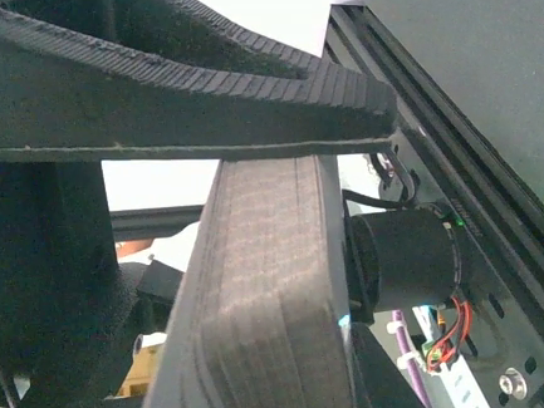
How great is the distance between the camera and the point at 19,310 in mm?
114

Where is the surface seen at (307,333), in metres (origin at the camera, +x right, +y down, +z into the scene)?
(0.004, 0.016, 0.061)

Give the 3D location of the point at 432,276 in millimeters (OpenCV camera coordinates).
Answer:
(96, 43, 294)

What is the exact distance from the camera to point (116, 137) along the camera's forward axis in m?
0.072

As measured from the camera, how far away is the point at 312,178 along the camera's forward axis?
0.078 metres

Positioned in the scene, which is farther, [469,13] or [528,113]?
[469,13]

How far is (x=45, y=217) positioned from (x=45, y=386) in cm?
4.0

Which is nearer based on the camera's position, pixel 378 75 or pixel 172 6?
pixel 172 6

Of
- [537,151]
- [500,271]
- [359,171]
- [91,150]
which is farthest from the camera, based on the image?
[359,171]

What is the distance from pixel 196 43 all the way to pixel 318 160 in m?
0.035

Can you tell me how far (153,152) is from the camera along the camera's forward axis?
7.5 centimetres

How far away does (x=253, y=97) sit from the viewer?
2.94 inches

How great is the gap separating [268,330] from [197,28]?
6.3 centimetres

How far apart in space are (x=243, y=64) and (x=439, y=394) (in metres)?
0.063

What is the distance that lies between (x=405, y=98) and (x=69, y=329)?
31.8 cm

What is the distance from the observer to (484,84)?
0.283 metres

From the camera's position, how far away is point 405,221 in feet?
0.987

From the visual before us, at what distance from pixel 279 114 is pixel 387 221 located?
0.768 ft

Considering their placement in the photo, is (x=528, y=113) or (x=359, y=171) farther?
(x=359, y=171)

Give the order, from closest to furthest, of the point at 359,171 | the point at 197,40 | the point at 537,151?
the point at 197,40, the point at 537,151, the point at 359,171

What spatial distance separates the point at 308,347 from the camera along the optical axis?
6.2cm

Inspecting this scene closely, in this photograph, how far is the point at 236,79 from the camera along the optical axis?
0.255 ft

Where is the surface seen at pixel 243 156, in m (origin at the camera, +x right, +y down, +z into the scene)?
(-0.005, -0.008, 0.080)
